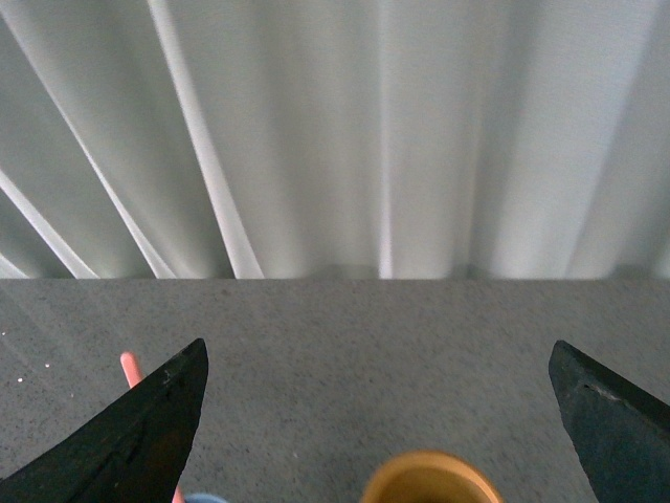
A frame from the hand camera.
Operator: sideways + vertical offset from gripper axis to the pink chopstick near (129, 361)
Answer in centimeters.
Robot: left by 13.1cm; down by 10.7cm
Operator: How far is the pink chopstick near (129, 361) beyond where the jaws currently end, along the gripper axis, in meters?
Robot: about 0.105m
